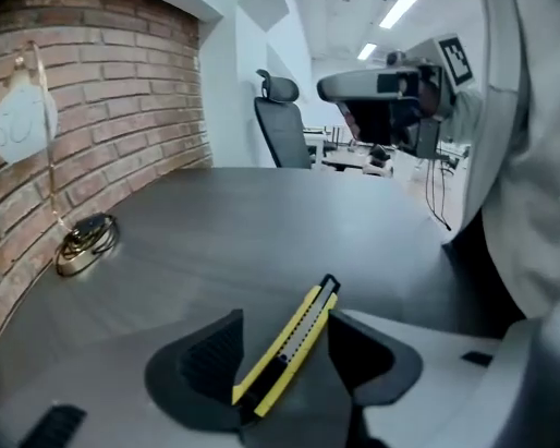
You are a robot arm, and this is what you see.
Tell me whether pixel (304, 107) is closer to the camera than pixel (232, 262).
No.
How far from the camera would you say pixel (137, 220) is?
0.289 metres.
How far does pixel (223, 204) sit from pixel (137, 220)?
0.192 metres.
